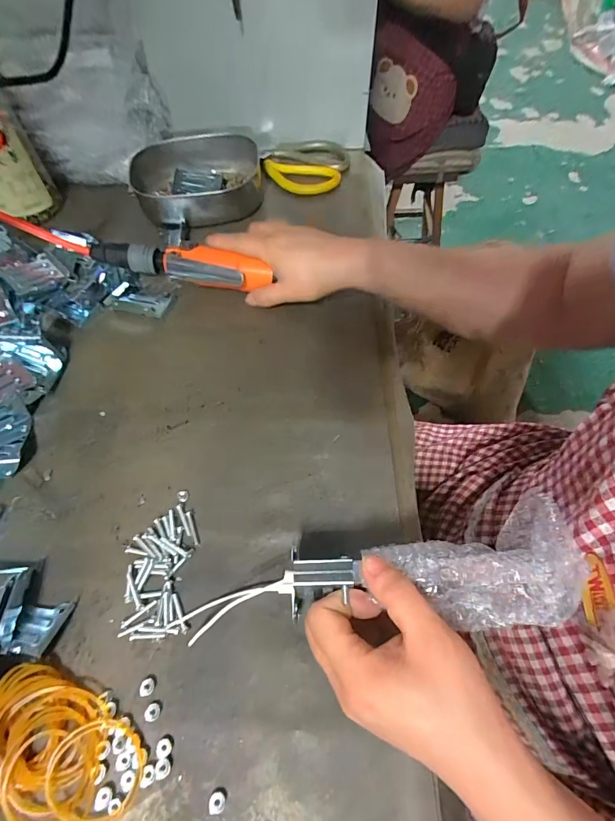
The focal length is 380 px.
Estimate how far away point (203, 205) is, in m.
0.449
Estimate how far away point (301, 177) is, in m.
0.493
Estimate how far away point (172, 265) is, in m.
0.385
